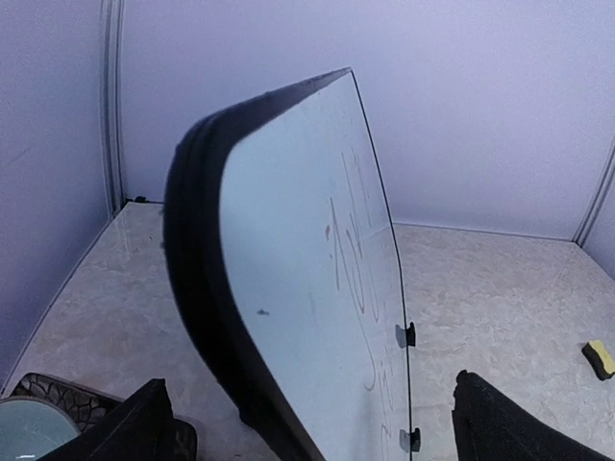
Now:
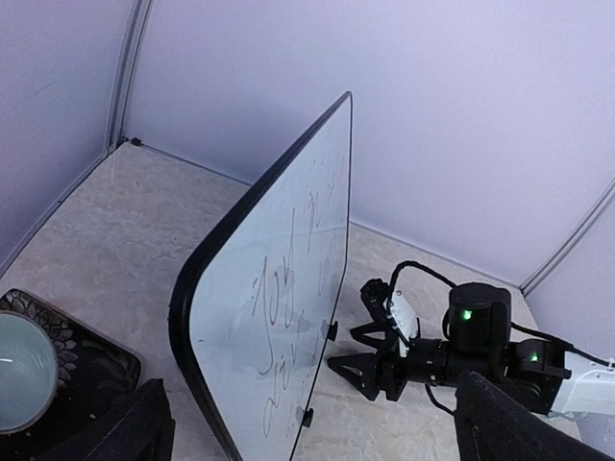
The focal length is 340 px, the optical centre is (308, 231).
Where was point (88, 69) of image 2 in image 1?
[70, 129]
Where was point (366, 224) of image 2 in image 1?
[406, 221]
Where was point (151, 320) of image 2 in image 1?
[198, 377]
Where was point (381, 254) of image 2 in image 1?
[430, 244]
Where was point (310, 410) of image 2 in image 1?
[416, 430]
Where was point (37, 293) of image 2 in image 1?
[59, 374]
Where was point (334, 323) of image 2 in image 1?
[410, 325]
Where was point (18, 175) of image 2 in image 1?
[16, 251]
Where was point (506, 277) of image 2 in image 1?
[557, 233]
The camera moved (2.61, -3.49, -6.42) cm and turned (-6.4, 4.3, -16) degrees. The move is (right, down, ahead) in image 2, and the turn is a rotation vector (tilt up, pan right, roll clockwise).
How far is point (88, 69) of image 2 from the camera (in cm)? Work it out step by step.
Match in image 1: (70, 129)
Lens distortion: too large to triangulate
Depth: about 42.8 cm
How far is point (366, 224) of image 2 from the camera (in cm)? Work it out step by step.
Match in image 1: (406, 221)
Lens distortion: small
With the camera's turn undone = (406, 221) rotated by (6.4, -4.3, 16) degrees = (384, 207)
Shift in x = 384 - 366 = 18 px
Pixels from centre = 384 - 308 = 76 px
Depth = (focal length * move right - pixels from centre * move ahead) / shift = (340 * 2.61 - 76 * (-6.42)) / 18 = (887.4 - (-487.92)) / 18 = 1375.32 / 18 = 76.4 cm
